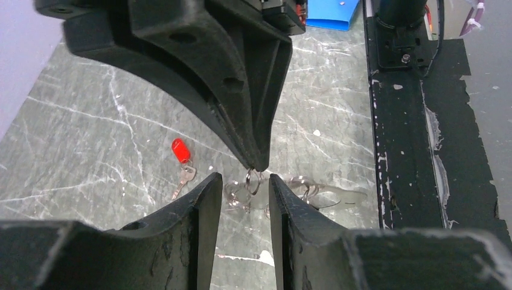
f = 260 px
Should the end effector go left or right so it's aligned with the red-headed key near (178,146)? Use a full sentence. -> To center on the red-headed key near (178,146), the arm must translate left.
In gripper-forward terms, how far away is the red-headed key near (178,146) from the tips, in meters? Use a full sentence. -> Looking down the gripper's axis, the fingertips are behind the red-headed key near (178,146) by 0.175 meters.
